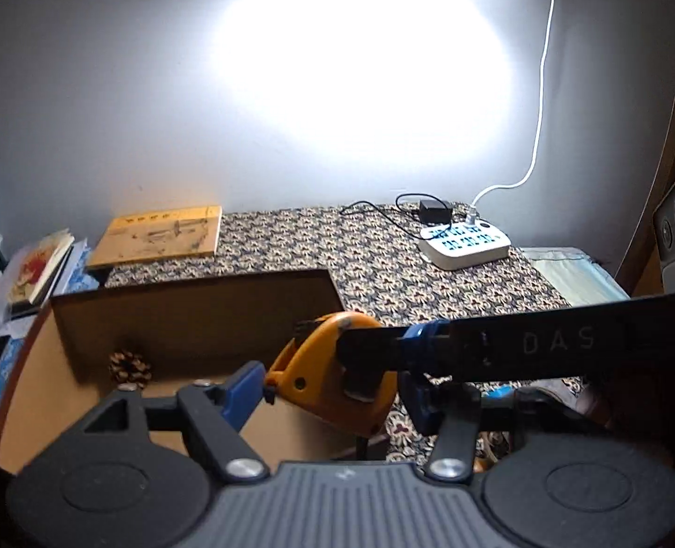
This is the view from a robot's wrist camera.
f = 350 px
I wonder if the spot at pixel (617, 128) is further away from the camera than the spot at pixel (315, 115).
Yes.
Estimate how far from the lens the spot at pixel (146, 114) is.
Approx. 54 cm.
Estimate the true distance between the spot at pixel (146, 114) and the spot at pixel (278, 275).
Approx. 48 cm.
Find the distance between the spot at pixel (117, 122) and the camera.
Approx. 53 cm.
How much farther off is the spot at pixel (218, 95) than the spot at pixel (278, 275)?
Approx. 22 cm.
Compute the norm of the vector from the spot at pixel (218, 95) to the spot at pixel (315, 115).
Approx. 19 cm.
